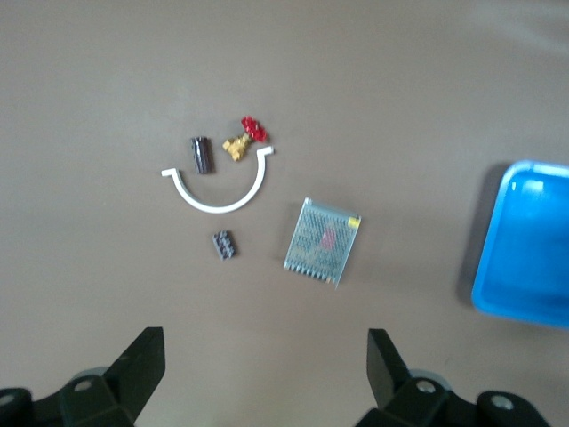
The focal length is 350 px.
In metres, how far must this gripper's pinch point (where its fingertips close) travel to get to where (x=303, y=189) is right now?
0.463

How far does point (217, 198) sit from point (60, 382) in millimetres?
504

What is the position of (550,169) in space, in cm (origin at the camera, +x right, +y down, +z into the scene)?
(42.7, -7.8, 55.4)

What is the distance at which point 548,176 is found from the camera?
570 mm

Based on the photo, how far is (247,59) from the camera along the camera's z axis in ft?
1.921

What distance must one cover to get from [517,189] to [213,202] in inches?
20.93

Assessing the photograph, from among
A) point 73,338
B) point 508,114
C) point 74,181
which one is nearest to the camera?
point 508,114

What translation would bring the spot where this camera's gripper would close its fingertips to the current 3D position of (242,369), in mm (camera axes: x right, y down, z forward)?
(-77, 234, 504)

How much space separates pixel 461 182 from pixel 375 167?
0.152 m

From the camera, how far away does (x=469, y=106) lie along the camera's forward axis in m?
0.576

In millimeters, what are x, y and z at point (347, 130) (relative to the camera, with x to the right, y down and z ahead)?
(103, -150, 593)

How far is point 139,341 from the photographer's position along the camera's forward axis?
13.5 cm

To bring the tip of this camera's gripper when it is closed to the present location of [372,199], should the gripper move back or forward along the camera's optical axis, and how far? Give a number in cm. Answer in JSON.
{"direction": "forward", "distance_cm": 44.3}

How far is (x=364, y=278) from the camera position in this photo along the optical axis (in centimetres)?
62.9

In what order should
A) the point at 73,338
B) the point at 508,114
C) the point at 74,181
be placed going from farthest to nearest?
the point at 73,338, the point at 74,181, the point at 508,114

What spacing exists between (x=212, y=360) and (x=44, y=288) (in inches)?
14.13

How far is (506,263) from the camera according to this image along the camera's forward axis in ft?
1.996

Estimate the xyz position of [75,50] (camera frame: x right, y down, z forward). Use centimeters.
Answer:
(-37.3, -29.3, 60.0)

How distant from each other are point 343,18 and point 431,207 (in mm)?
354

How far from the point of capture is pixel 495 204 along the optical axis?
22.33 inches

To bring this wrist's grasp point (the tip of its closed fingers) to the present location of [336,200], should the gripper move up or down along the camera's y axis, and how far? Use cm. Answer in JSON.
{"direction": "up", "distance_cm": 9.2}

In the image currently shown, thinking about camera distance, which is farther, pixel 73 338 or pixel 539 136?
pixel 73 338

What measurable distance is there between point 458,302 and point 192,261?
495 mm

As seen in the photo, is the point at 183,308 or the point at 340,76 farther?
the point at 183,308

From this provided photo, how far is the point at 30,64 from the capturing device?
1.992 ft

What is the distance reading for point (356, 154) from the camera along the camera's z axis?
598mm
